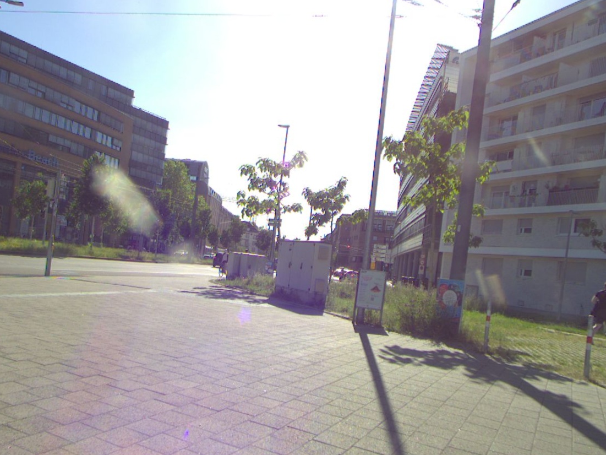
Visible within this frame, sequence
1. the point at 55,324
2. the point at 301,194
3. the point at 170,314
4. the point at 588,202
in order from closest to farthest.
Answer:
the point at 55,324
the point at 170,314
the point at 301,194
the point at 588,202

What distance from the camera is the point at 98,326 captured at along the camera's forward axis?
26.8 feet

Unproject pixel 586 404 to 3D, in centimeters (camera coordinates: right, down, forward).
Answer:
(343, 208, 690)

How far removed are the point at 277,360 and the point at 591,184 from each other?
38.3 meters

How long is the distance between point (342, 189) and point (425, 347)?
22.1m

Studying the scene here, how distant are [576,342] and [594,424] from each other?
34.2ft

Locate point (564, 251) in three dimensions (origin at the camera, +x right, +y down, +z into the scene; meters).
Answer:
(17.95, 1.68, 39.73)

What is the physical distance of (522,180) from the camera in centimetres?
4408

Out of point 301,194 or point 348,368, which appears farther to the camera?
point 301,194

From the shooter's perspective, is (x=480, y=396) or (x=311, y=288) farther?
(x=311, y=288)

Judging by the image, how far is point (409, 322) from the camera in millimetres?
12550

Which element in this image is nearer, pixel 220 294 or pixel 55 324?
pixel 55 324

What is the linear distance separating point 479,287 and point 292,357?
139 feet

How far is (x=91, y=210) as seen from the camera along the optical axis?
113 ft

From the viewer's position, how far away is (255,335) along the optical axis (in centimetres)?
922

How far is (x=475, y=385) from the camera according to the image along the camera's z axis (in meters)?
7.14

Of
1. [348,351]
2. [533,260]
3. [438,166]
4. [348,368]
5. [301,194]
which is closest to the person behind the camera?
[348,368]

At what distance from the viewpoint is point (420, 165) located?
604 inches

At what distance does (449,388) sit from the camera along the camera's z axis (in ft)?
22.3

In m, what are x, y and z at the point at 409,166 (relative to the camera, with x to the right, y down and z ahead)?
(2.86, -1.58, 15.33)

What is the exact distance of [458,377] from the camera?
25.0 feet

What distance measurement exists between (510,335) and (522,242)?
98.8 feet

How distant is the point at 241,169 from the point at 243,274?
5275mm
